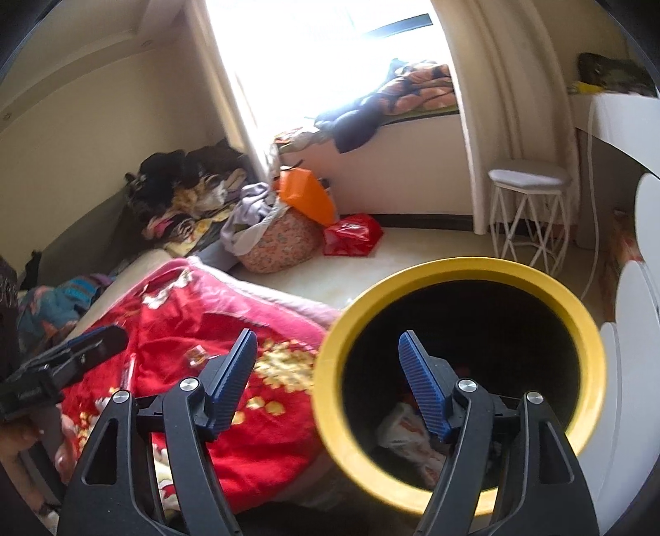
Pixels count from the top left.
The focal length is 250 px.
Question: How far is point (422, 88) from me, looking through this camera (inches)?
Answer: 36.9 inches

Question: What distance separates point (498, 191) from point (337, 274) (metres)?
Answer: 0.902 metres

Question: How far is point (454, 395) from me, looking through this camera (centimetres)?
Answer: 7.0 centimetres

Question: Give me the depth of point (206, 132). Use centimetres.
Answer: 225.0 centimetres

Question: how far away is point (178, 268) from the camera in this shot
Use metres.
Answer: 0.665 metres

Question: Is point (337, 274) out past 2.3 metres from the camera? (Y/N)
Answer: N

